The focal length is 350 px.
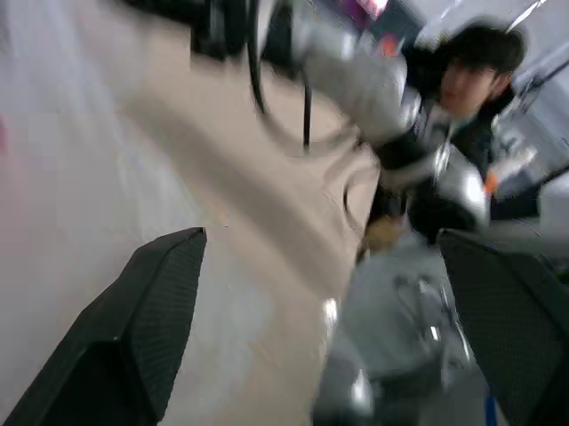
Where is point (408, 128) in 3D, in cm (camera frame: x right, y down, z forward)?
(11.1, -7.8, 31.2)

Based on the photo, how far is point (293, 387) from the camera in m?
0.257

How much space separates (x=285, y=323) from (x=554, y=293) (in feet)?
0.788

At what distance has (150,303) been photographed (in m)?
0.065

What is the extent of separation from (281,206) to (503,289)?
31.4 cm

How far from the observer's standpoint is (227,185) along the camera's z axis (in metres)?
0.345

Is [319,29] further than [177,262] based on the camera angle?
Yes

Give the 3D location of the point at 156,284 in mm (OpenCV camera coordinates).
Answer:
(-25, 13, 67)

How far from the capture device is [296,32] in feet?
0.868

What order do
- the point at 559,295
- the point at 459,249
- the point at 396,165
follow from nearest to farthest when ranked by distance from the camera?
the point at 559,295, the point at 459,249, the point at 396,165

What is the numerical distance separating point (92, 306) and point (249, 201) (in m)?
0.289

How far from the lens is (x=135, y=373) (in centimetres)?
6.1

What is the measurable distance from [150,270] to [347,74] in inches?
10.22

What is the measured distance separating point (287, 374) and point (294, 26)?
0.864 feet

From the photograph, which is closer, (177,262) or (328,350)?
(177,262)

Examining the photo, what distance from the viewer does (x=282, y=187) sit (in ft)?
1.326

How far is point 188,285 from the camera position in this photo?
8.7 centimetres

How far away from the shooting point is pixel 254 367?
242mm

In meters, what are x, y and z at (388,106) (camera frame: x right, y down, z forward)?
(0.089, -0.092, 0.296)

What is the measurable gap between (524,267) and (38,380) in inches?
3.58

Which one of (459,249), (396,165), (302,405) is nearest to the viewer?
(459,249)

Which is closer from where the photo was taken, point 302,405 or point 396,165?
point 302,405

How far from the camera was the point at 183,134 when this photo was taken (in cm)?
34.7
